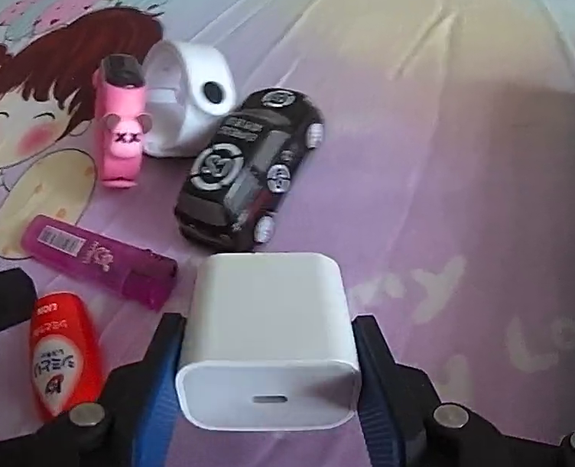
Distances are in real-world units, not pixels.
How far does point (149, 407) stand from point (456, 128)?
14.8cm

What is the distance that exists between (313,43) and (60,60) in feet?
0.571

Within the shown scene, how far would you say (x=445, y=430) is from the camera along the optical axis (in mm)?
75

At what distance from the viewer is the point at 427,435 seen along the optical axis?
7.7 cm

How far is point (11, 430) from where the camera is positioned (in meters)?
0.147

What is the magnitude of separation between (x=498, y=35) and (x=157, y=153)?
0.545 feet

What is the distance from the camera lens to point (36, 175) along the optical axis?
218 mm

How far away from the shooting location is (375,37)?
8.30 inches

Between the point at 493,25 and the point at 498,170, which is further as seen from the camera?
the point at 493,25

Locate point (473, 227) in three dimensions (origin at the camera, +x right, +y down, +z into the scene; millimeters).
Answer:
(63, -1, 151)

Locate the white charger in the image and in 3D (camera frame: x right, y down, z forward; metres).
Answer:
[270, 342], at (-0.004, 0.024, 0.103)

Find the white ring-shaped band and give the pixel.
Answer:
(190, 108)

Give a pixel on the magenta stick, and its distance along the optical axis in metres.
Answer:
(102, 261), 0.171 metres

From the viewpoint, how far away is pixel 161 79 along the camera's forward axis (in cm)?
17.4

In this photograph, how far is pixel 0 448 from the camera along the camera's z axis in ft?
0.228

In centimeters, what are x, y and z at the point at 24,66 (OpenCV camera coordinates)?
(-18.6, -11.7, 28.1)

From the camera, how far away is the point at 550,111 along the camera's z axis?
16.6 centimetres

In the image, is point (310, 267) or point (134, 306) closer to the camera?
point (310, 267)

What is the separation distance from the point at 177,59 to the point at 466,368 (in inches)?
5.92

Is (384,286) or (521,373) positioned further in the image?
(384,286)

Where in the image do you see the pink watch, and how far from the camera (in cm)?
[122,131], 16.9 cm

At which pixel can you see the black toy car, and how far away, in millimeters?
(251, 166), 159 millimeters

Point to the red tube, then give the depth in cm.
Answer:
(63, 353), 14.1 cm
